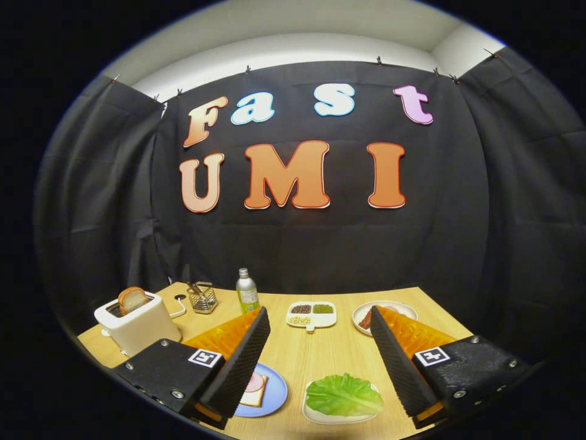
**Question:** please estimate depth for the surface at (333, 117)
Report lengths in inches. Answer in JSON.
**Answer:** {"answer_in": 30.4}

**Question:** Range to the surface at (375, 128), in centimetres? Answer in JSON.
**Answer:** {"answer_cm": 73.6}

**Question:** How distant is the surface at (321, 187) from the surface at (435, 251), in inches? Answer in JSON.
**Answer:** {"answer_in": 24.3}

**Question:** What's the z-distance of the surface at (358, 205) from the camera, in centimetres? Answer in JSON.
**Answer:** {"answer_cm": 78.9}

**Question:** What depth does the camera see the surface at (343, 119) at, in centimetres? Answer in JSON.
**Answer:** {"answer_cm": 76.3}

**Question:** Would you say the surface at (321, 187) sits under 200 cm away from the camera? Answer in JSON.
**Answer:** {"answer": true}

